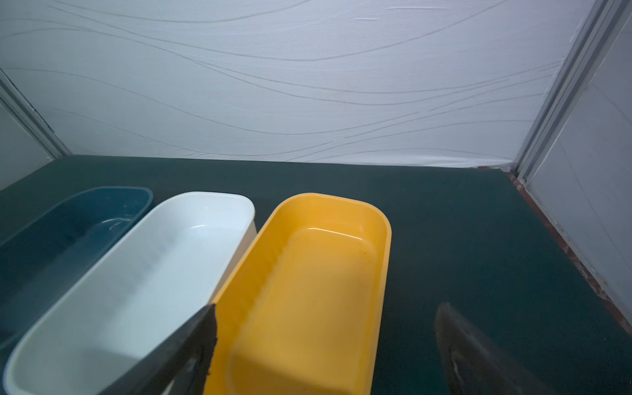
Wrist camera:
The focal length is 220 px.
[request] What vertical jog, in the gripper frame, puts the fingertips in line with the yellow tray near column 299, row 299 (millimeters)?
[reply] down 154 mm
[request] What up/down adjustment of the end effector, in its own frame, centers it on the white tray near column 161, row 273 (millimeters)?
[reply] down 156 mm
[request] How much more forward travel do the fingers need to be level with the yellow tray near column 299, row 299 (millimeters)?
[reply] 130 mm
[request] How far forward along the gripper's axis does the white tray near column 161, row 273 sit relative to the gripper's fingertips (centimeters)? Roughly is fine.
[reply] 17 cm
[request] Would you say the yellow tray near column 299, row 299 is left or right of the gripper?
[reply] left
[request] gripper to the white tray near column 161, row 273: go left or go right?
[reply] left
